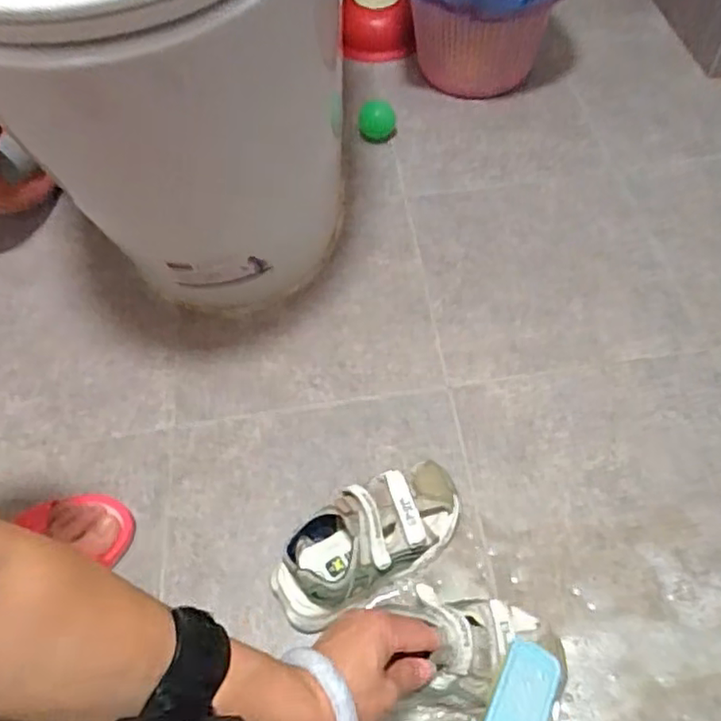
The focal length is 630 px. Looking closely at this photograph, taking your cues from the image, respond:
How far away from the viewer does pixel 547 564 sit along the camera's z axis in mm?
586

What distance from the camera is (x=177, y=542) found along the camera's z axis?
2.021ft

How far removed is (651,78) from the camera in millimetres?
941

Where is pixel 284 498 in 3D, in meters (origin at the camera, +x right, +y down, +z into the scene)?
(-0.073, 0.133, 0.634)

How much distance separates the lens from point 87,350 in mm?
758

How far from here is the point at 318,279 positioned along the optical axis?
776 mm

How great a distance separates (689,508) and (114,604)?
19.90 inches

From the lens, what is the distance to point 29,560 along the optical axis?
1.015 feet

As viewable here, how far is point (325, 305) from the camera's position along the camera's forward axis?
2.497ft

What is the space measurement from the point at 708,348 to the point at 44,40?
0.685m

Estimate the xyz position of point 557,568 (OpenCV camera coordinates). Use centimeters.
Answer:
(18.0, 18.8, 58.3)

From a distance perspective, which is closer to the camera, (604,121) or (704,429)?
(704,429)

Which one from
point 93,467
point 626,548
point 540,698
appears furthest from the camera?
point 93,467

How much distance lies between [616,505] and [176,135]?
20.56 inches

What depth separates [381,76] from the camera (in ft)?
3.236

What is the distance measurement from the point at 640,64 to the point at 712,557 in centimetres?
78.2

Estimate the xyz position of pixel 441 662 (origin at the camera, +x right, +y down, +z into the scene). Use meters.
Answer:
(0.061, 0.222, 0.483)

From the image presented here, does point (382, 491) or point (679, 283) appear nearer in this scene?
point (382, 491)

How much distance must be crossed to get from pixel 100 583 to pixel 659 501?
49.5 centimetres

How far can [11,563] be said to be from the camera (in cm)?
30.3

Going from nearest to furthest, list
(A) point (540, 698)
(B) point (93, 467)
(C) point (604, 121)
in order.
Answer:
(A) point (540, 698)
(B) point (93, 467)
(C) point (604, 121)

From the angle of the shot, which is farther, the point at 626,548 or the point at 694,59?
the point at 694,59

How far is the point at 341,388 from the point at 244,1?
410 mm
